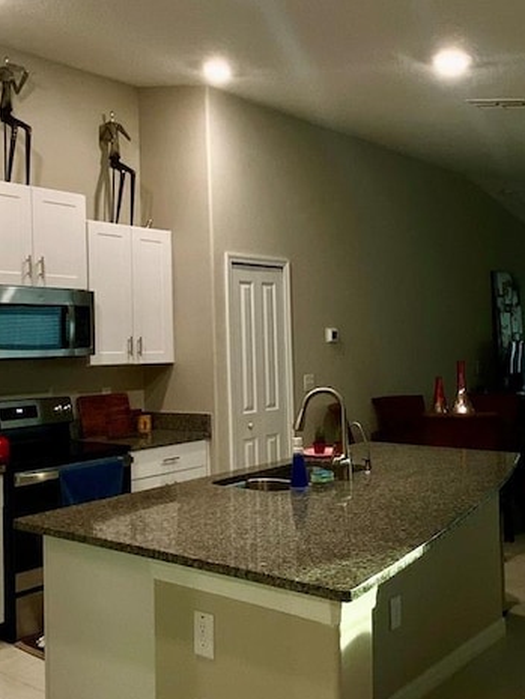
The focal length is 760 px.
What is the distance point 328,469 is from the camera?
301 cm

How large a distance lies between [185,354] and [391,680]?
251 cm

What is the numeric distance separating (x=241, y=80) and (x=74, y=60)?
1.00m

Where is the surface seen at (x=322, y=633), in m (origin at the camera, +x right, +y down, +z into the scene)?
(0.15, 0.68, 1.83)

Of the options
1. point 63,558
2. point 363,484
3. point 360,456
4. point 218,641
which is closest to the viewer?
point 218,641

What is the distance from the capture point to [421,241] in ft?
23.3

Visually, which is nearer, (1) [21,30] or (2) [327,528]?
(2) [327,528]

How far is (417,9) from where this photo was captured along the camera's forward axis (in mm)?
3553

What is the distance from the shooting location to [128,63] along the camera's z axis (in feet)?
14.6

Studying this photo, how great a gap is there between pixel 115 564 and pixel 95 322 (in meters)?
2.32

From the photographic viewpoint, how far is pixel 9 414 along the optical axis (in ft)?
13.7

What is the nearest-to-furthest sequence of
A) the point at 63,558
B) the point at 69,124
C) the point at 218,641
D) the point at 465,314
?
the point at 218,641, the point at 63,558, the point at 69,124, the point at 465,314

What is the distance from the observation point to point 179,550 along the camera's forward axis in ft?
6.74

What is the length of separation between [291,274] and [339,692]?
3.91m

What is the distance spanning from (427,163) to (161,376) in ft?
12.1

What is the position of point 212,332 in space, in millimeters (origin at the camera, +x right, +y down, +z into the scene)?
(-310, -106, 4796)

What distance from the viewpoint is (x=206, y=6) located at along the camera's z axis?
3563 millimetres

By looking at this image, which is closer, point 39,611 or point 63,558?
point 63,558

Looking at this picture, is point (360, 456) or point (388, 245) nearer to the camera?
point (360, 456)

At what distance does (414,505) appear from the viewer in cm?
253

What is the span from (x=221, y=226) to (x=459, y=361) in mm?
3612

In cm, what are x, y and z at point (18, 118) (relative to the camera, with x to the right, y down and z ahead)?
(-138, -131, 433)

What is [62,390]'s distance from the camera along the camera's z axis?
4.57 m
